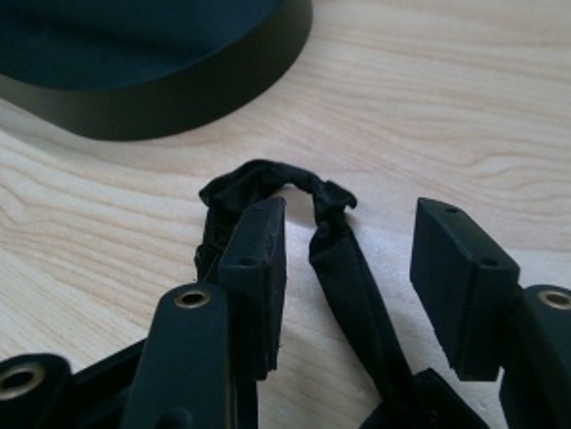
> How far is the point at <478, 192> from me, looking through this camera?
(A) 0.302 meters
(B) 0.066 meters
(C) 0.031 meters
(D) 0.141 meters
D
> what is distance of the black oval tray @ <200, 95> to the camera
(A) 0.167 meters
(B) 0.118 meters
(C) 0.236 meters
A
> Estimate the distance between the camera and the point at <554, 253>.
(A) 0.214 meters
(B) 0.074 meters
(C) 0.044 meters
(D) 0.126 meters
D
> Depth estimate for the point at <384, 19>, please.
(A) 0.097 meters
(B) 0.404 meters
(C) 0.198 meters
C
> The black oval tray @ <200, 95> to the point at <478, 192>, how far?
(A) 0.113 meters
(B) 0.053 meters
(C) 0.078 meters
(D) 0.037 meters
A
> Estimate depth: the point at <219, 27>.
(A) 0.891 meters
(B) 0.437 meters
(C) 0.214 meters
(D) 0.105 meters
C
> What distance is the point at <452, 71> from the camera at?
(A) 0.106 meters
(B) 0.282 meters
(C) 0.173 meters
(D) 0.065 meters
C
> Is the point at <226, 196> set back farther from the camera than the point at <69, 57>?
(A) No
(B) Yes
A
